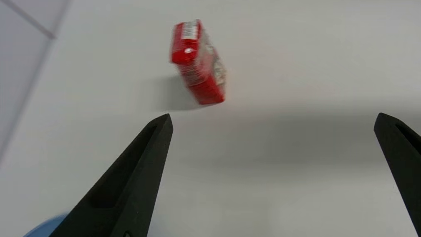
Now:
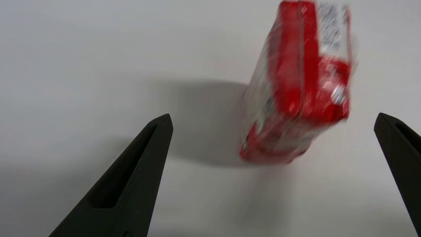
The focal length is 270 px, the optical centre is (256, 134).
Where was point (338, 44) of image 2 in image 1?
[190, 30]
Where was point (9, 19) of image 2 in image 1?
[98, 68]
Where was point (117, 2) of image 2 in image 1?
[140, 47]
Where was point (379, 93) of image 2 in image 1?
[278, 54]
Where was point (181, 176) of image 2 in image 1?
[172, 118]
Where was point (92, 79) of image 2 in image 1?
[131, 84]
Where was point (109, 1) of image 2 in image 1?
[137, 47]
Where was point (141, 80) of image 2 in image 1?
[152, 79]
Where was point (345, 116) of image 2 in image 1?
[194, 55]
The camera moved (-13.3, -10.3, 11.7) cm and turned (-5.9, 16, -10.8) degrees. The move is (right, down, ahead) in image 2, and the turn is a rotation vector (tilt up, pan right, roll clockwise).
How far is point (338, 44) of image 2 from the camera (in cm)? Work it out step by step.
Match in image 1: (190, 30)
Lens distortion: small
Without the rotation = (190, 30) rotated by (5.9, -16, 10.8) degrees = (124, -37)
Disparity in x = 124 - 338 = -214 px
Pixels from centre = 124 - 256 = -132 px
Depth = (focal length * move right - pixels from centre * move ahead) / disparity = (270 * (-13.3) - (-132) * 11.7) / (-214) = (-3591 - (-1544.4)) / (-214) = -2046.6 / (-214) = 9.6 cm
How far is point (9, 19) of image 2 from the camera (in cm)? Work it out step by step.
Match in image 1: (98, 68)
Lens distortion: small
Without the rotation = (98, 68) rotated by (5.9, -16, 10.8) degrees = (-12, -29)
Disparity in y = -29 - 19 = -48 px
Pixels from centre = -29 - 134 = -163 px
Depth = (focal length * move down - pixels from centre * move ahead) / disparity = (270 * (-10.3) - (-163) * 11.7) / (-48) = (-2781 - (-1907.1)) / (-48) = -873.9 / (-48) = 18.2 cm
